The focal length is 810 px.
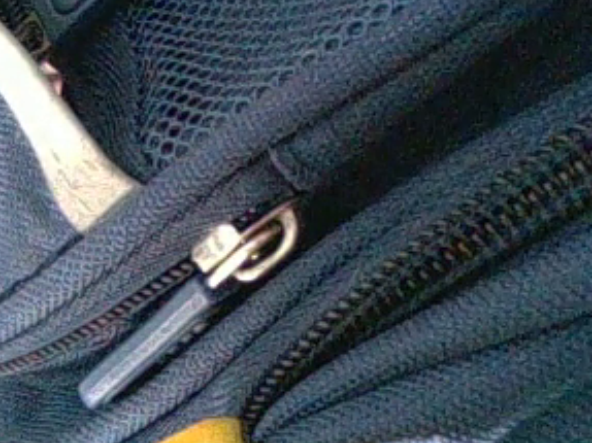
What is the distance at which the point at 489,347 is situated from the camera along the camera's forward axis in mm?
94

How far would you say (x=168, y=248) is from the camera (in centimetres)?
10.4

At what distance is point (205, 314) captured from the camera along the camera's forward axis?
0.338 ft

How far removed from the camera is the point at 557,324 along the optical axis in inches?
3.64

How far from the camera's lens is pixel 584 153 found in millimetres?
88

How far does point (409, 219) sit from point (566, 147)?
0.74 inches

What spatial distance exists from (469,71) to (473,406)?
39 mm

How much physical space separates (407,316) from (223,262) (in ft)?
0.076

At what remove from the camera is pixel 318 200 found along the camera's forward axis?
0.342 feet

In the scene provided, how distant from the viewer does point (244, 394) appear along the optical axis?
97mm

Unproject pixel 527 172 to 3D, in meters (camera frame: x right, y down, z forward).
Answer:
(0.025, -0.006, 0.090)

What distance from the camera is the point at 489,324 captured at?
92mm

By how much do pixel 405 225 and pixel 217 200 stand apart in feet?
0.078

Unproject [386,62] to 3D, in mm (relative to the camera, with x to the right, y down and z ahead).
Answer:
(11, -19, 95)

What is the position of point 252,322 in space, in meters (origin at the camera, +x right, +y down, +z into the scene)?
(-0.005, 0.012, 0.099)

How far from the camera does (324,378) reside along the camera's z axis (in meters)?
0.095
